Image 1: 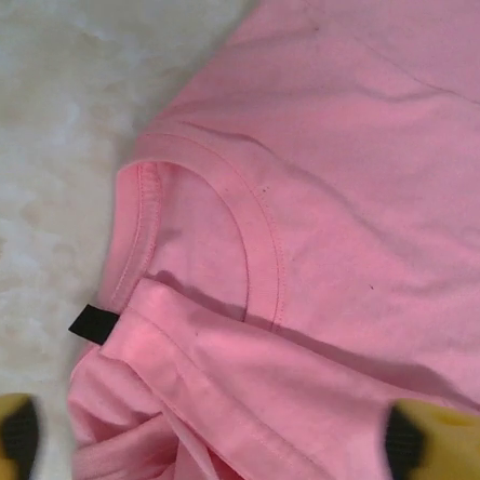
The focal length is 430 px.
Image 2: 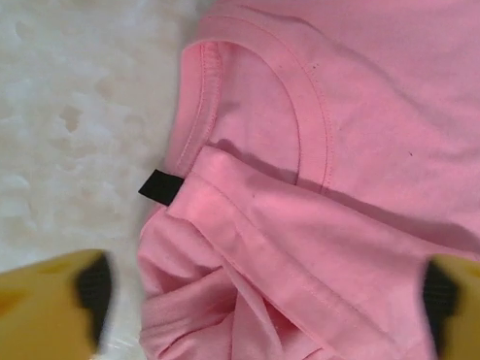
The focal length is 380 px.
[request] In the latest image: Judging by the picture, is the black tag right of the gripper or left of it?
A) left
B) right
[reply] A
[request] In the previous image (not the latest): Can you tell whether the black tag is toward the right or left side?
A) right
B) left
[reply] B
